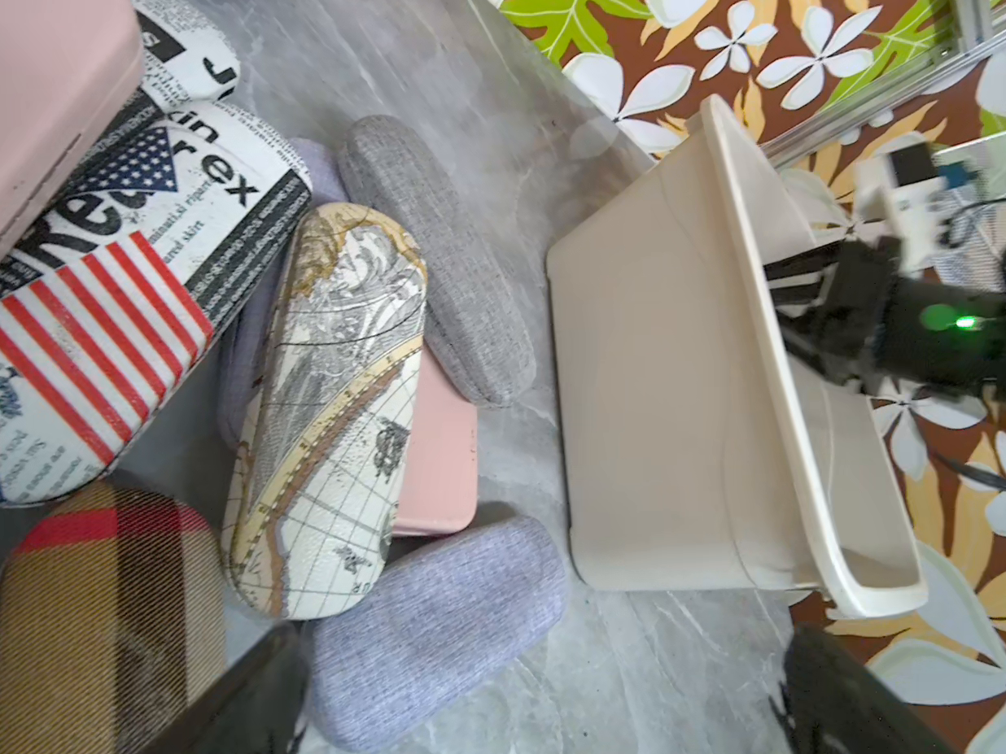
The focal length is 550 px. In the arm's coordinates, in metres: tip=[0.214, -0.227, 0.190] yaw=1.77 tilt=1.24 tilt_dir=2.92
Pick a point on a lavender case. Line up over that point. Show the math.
Lavender case: pixel (435, 628)
Going straight down, the gripper lands at: (157, 691)
Offset right in the image: about 0.094 m
Offset up in the image: about 0.025 m
Image right, in the arm's axes = (cos(yaw), sin(yaw)) = (cos(1.77), sin(1.77)) = (-0.198, 0.980)
Image up, in the arm's axes = (-sin(yaw), cos(yaw)) = (-0.980, -0.198)
Move = offset right * image right + offset up * image up = 0.094 * (-0.198, 0.980) + 0.025 * (-0.980, -0.198) = (-0.043, 0.087) m
Goal = tip + move = (0.214, -0.227) + (-0.043, 0.087) = (0.171, -0.140) m
Length of the move = sqrt((-0.043)^2 + 0.087^2) = 0.097 m
Already lined up (within 0.02 m)? 0.097 >= 0.02, so no
